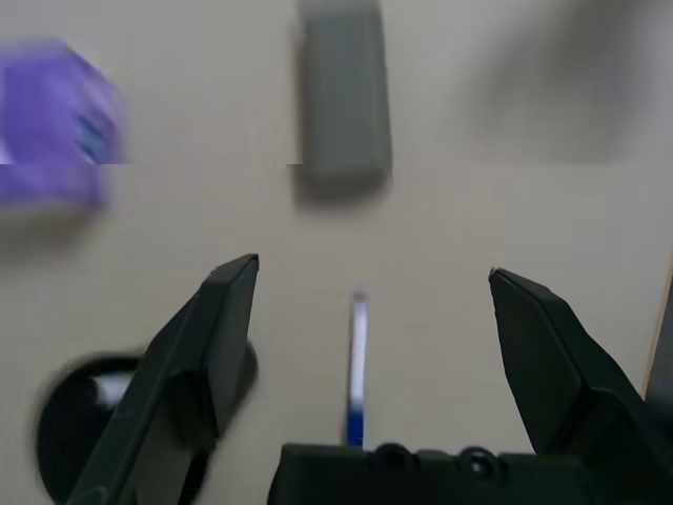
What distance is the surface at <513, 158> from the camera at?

Around 0.304 meters.

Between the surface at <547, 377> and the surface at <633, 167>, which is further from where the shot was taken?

Farther: the surface at <633, 167>

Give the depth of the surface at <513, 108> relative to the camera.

It's 0.307 meters away.

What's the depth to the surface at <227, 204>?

0.319 meters, roughly.

